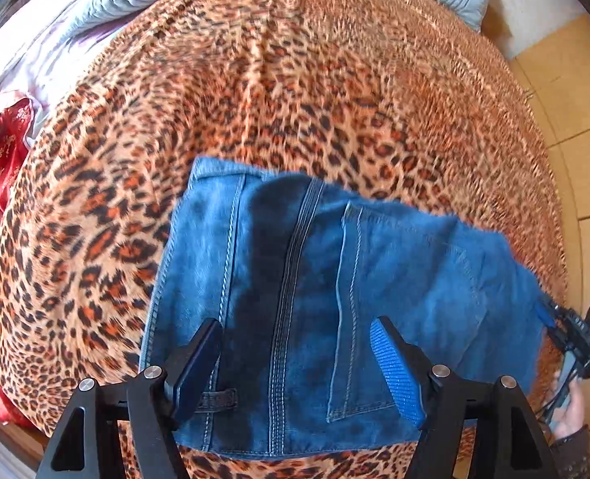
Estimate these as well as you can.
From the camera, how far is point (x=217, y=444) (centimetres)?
10 centimetres
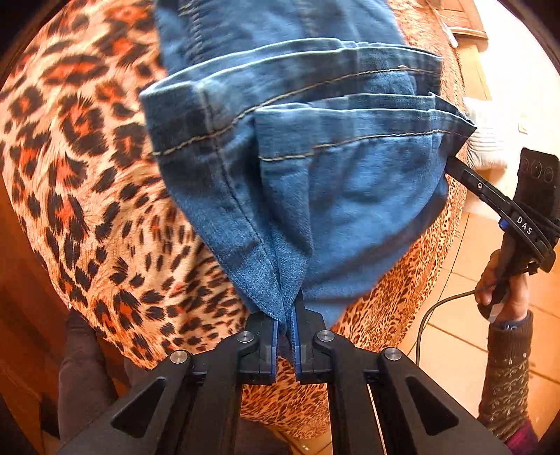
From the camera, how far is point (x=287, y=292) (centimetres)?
10 centimetres
